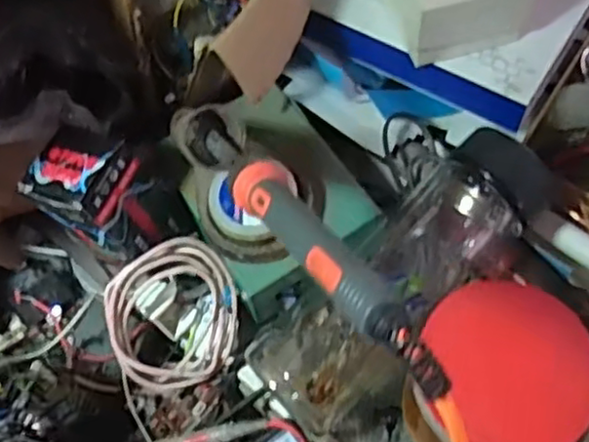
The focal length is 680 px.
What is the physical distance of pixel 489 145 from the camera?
0.433 meters

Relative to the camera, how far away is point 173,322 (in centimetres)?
49.7

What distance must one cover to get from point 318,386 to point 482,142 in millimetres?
183

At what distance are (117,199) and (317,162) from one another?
135 millimetres

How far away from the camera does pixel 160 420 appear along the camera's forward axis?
1.515 feet

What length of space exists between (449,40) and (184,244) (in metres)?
0.234

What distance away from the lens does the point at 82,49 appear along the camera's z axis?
1.599ft

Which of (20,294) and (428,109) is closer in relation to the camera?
(20,294)

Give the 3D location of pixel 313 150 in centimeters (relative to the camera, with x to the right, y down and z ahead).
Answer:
(1.3, -4.9, 46.9)

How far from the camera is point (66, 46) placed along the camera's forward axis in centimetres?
48.4

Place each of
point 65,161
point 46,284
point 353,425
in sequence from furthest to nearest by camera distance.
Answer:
point 46,284 > point 353,425 > point 65,161

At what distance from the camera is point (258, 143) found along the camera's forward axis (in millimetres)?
464

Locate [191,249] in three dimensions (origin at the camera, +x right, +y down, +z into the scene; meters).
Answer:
(-0.067, 0.018, 0.446)

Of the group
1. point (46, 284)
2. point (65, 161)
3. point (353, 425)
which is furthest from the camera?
point (46, 284)

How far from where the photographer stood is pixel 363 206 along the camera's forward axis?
452 millimetres

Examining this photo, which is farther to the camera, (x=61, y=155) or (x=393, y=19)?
(x=393, y=19)

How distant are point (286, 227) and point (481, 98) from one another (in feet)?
0.896

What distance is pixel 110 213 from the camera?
41.3 centimetres

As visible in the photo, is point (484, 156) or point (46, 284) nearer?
point (484, 156)

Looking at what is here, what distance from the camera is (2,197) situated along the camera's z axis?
1.549 feet

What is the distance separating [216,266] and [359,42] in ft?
0.709

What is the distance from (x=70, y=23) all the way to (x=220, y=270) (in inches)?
8.24

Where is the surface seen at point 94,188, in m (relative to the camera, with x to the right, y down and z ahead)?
(-0.116, -0.019, 0.395)
